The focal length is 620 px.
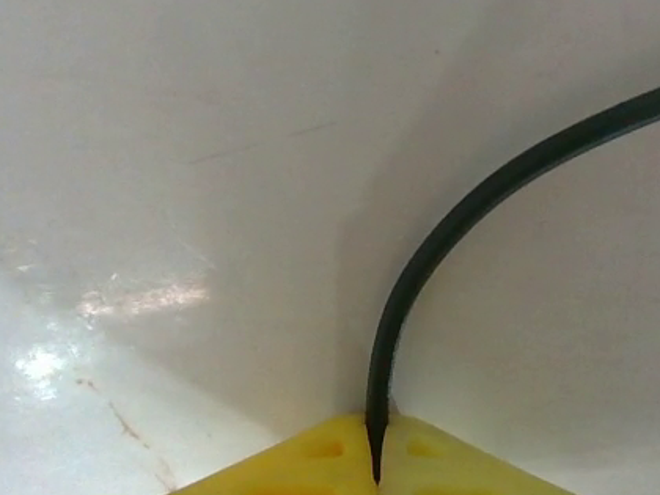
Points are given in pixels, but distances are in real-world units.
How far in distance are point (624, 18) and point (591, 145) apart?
1.4cm

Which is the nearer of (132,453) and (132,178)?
(132,178)

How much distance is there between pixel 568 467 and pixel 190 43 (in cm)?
8.0

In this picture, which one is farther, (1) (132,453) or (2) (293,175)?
(1) (132,453)

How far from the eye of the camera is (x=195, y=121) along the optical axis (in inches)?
2.91

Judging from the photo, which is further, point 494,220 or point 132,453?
point 132,453

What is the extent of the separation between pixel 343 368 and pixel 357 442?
0.010m

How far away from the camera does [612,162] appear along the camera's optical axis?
0.234ft

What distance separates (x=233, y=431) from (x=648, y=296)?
0.062 m

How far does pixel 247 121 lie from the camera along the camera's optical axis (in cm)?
7.3

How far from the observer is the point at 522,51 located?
67 mm

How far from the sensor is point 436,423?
0.299ft

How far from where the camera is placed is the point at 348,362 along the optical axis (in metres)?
0.087

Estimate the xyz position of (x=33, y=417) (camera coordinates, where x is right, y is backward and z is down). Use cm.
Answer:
(-4.5, -9.7, 2.6)

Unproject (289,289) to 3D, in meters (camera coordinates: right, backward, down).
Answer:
(-0.005, -0.083, 0.006)

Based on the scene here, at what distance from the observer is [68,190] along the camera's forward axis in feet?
0.261

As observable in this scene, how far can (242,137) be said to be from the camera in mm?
74
